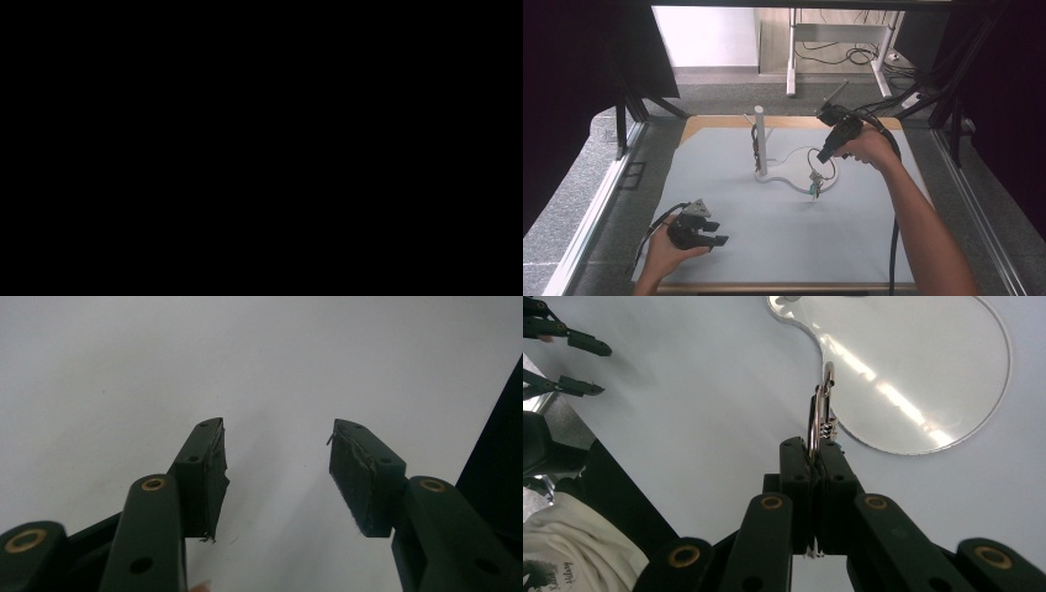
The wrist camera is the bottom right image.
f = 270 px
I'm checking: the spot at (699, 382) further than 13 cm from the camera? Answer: Yes
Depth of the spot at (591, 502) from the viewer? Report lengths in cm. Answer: 44.3 cm
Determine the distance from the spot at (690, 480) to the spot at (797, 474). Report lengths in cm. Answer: 27.8 cm
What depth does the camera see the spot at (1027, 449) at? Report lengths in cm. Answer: 25.0 cm
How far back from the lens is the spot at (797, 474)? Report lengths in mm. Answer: 85 mm
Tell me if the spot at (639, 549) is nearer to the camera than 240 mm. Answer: No
